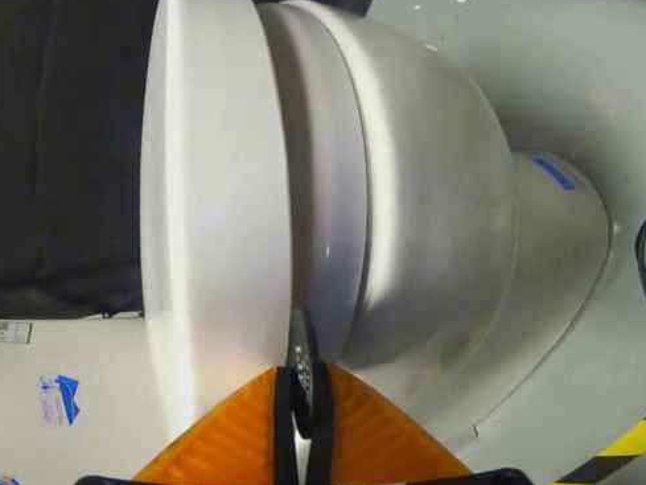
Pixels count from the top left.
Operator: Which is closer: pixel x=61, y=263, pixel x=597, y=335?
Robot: Pixel x=597, y=335.
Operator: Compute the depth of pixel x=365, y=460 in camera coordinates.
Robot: 9.0 centimetres.
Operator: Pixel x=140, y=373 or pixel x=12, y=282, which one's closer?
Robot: Pixel x=140, y=373.
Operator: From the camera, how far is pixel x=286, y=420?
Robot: 10.8 centimetres.
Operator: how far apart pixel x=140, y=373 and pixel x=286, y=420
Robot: 50.2 centimetres.
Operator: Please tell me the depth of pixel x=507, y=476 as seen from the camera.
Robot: 7.2 centimetres.
